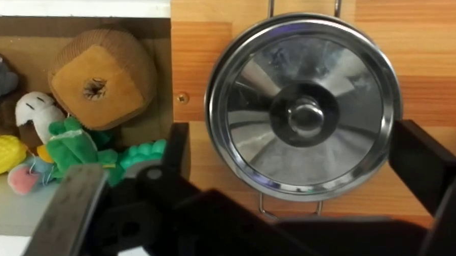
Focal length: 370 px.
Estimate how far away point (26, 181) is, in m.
0.30
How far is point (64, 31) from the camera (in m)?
0.31
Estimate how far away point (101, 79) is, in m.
0.27
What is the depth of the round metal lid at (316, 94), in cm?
20.1
